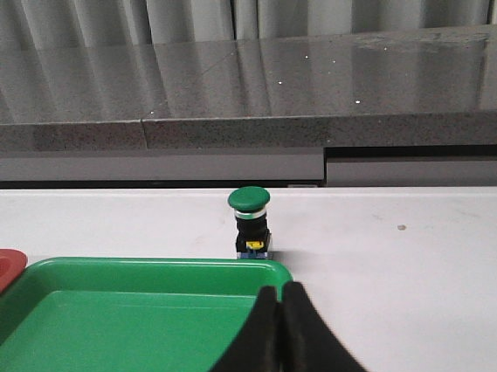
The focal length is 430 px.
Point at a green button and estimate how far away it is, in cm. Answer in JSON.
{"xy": [249, 198], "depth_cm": 38.5}
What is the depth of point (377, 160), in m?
0.540
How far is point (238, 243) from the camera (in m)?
0.398
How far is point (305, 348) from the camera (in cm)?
8.1
